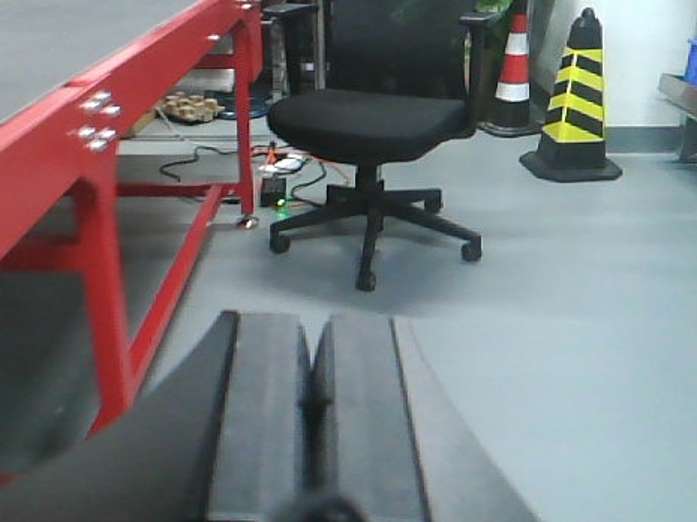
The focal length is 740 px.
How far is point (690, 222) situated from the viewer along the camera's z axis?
2.416 meters

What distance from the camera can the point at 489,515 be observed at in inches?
3.12

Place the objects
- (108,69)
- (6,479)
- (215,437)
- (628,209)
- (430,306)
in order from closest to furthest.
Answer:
(215,437) → (108,69) → (6,479) → (430,306) → (628,209)

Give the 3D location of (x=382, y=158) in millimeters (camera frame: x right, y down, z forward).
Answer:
(90, -264, 1891)

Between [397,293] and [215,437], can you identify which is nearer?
[215,437]

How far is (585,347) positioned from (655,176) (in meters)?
1.282

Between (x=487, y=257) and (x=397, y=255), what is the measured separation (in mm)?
261

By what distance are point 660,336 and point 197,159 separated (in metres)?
1.869

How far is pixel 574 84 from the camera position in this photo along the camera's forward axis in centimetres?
279.7

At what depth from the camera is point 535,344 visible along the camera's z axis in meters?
1.799

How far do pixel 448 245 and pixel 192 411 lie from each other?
2.225 metres

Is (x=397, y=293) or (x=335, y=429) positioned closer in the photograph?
(x=335, y=429)

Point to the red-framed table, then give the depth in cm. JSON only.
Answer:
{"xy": [89, 132], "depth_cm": 84.3}

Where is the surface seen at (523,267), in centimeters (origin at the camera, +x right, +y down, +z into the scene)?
(49.6, 1.6, 215.0)

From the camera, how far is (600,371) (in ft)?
5.593

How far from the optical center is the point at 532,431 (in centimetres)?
151.8

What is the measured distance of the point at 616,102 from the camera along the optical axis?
3.077 m

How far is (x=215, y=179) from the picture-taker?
276.8cm
